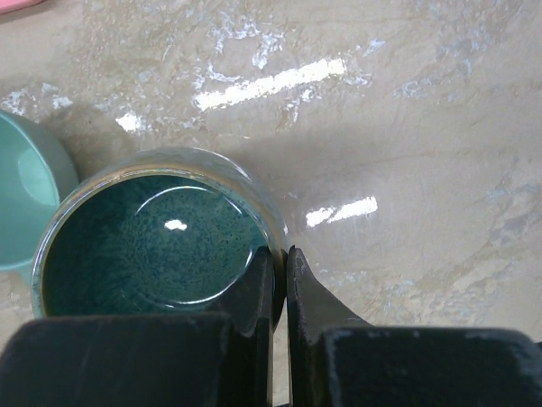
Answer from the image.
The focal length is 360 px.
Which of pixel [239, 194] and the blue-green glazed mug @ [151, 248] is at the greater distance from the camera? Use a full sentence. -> Of pixel [239, 194] and the blue-green glazed mug @ [151, 248], the one farther from the camera is the blue-green glazed mug @ [151, 248].
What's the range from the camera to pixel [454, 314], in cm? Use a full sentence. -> Relative to the camera, pixel [454, 314] sits at a depth of 27.6 cm.
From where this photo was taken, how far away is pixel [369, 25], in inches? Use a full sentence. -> Looking through the camera, pixel [369, 25] is about 9.2 in away.
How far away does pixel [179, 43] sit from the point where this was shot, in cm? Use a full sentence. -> The distance from the camera to pixel [179, 43] is 23.8 cm.
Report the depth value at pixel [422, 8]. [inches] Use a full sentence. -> Measured from the camera, pixel [422, 8] is 9.0 in away.
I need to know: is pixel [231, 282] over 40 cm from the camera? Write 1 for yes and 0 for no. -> 0
